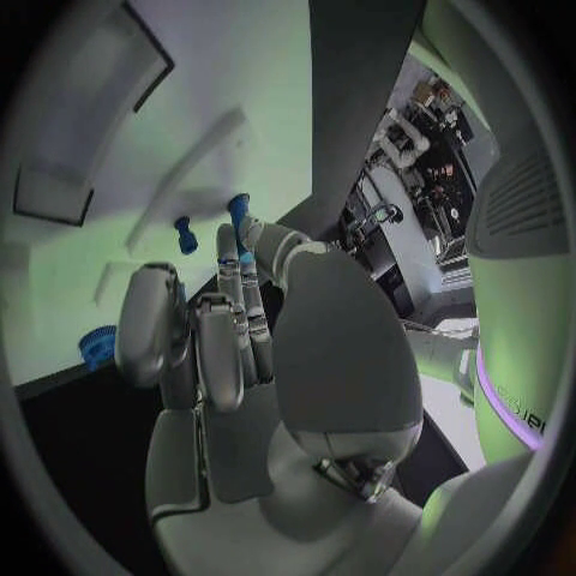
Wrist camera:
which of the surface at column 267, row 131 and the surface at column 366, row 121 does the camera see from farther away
surface at column 366, row 121
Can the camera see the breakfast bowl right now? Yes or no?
No.
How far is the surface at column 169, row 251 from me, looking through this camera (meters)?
0.122
